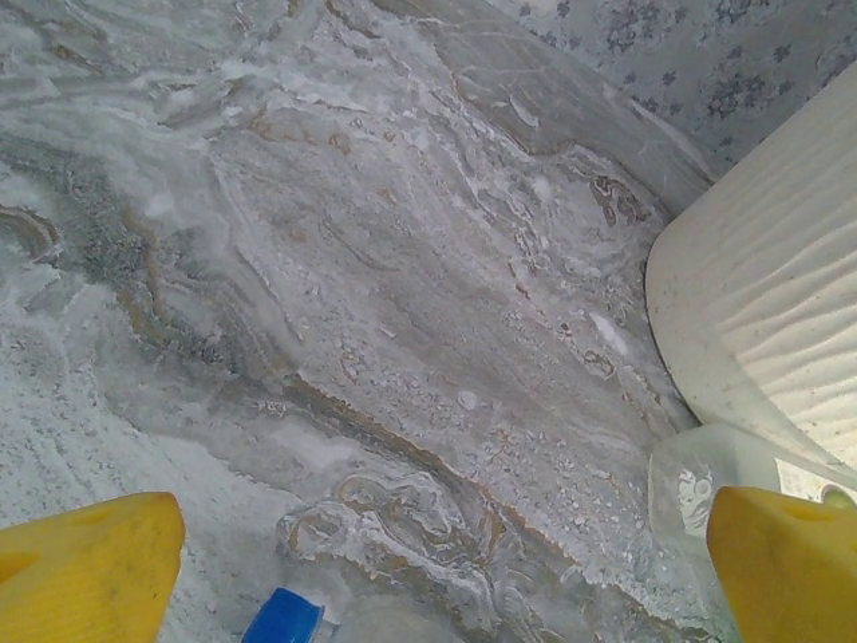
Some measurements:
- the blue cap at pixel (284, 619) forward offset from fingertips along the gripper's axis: 4.2 centimeters.
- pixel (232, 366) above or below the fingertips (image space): Above.
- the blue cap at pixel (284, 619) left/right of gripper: Left.
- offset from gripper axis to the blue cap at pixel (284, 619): 5.1 centimeters left; 8.8 centimeters down.
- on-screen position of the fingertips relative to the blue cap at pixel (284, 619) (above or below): Above.
